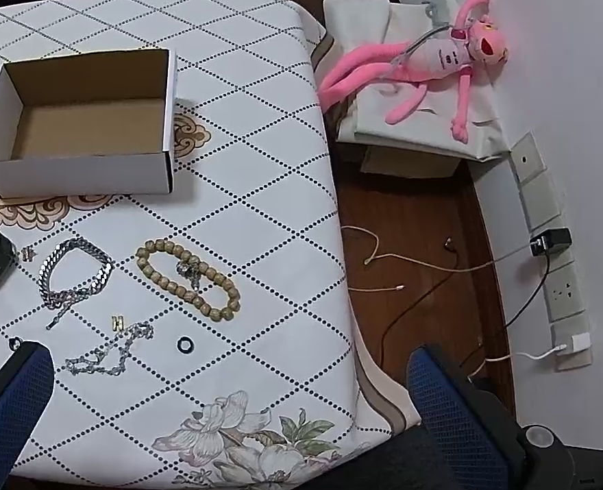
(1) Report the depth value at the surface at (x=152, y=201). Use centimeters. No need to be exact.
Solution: ~36 centimetres
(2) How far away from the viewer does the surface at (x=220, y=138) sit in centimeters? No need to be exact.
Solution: ~40 centimetres
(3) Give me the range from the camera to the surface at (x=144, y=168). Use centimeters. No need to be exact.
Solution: ~32 centimetres
